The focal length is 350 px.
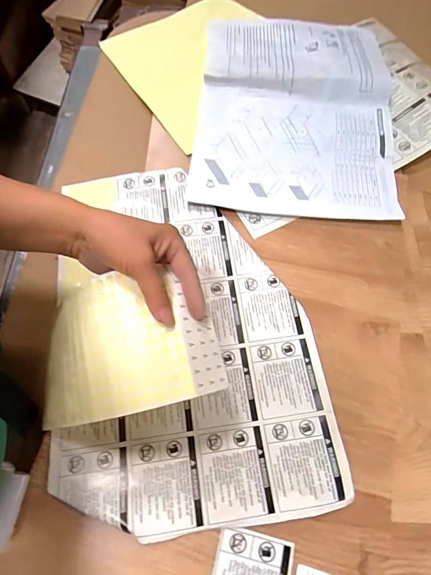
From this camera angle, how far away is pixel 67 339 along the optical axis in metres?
0.345

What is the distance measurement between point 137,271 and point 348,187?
0.321 m

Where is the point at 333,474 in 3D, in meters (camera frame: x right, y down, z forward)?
(0.117, 0.186, 0.350)

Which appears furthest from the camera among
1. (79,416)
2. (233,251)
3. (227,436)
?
(233,251)

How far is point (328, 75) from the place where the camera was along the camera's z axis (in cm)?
51.8

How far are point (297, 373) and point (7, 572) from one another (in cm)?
33.2

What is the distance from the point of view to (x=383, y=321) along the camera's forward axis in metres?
0.419

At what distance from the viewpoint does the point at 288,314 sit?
1.375 feet

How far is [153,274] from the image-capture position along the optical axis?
0.307 m

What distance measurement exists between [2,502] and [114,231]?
27.7cm

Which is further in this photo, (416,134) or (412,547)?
(416,134)

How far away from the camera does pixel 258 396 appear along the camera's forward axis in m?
0.388

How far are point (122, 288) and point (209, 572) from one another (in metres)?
0.275

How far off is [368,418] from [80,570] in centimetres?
31.9

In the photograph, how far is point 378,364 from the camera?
403 millimetres

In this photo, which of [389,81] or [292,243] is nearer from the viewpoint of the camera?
[292,243]

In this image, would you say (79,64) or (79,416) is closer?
(79,416)

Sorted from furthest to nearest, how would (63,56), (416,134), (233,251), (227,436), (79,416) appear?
(63,56), (416,134), (233,251), (227,436), (79,416)

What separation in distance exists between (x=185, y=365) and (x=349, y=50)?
1.793 feet

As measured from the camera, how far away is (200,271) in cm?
43.9

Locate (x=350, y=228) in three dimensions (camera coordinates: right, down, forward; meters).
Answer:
(0.176, -0.077, 0.457)

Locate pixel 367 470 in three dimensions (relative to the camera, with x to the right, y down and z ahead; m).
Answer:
(0.156, 0.187, 0.361)

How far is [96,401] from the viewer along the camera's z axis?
0.310 m
